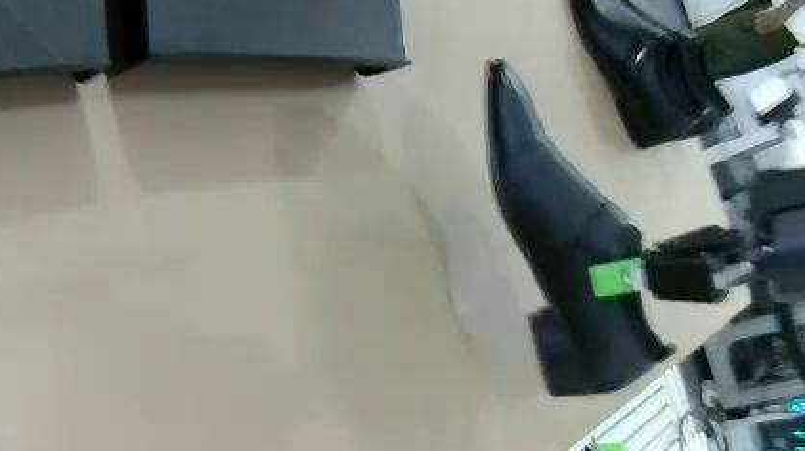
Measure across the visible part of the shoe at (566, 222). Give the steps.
True span ≈ 8.2 cm
Edges: (513, 237), (619, 209)
Span in pixels = √((619 - 513)² + (237 - 209)²) = 110 px
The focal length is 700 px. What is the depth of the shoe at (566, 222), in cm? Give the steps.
Distance = focal length × true span / span in pixels = 700 × 8.2 / 110 = 52.2 cm
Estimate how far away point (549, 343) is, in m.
0.519
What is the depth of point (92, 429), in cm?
36.3
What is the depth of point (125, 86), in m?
0.426
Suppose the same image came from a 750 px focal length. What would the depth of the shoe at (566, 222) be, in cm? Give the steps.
Distance = focal length × true span / span in pixels = 750 × 8.2 / 110 = 55.9 cm
